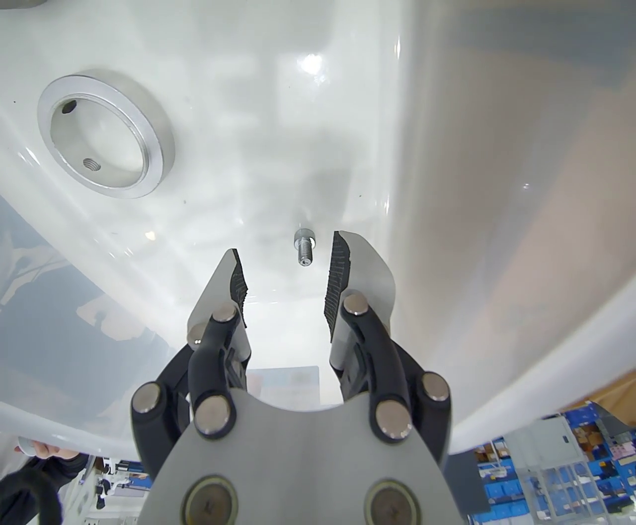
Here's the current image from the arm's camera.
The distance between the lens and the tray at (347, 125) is 3.9 inches.
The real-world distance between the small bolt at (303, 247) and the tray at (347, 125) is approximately 2.5 inches.
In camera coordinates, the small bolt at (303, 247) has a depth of 5.2 inches.
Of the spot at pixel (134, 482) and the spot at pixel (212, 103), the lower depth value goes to the spot at pixel (212, 103).
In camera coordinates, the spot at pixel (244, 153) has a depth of 4.3 inches.
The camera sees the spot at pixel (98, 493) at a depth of 156.3 inches.
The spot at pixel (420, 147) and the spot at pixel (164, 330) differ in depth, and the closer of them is the spot at pixel (420, 147).
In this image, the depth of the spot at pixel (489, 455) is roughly 172.5 inches.
